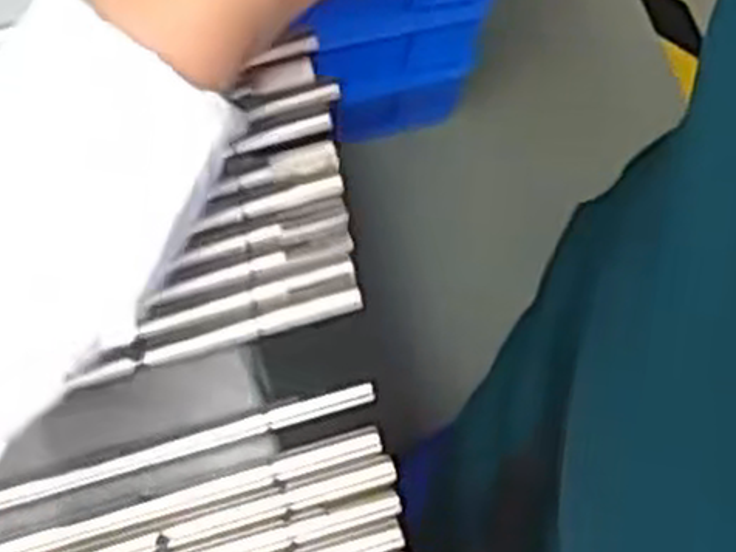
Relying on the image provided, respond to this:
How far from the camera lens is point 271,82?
0.343 metres

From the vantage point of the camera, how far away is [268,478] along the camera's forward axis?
31.1 centimetres

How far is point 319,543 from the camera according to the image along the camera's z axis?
0.307m

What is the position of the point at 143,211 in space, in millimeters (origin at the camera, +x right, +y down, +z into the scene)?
(-50, -14, 270)

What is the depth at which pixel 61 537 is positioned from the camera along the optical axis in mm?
304

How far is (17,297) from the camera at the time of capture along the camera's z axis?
26.0cm

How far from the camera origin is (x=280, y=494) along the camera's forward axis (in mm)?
310

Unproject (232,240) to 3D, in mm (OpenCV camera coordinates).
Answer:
(-37, -10, 329)

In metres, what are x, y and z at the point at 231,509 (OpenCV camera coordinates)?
(-0.035, 0.059, 0.308)

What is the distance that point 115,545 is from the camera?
30.4cm

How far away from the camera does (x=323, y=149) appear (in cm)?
33.9

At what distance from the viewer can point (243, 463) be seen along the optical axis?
0.312 meters
